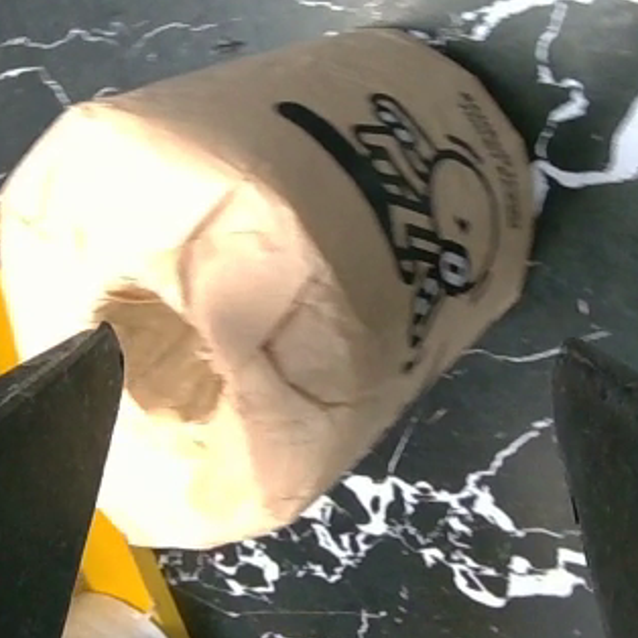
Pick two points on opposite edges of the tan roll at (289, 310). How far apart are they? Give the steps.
True size: about 9.3 cm
Endpoints: (218, 65), (338, 479)
Apparent size = sqrt((338 - 218)^2 + (479 - 65)^2) = 431 px
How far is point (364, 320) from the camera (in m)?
0.15
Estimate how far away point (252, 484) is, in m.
0.17
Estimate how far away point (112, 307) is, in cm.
17.7
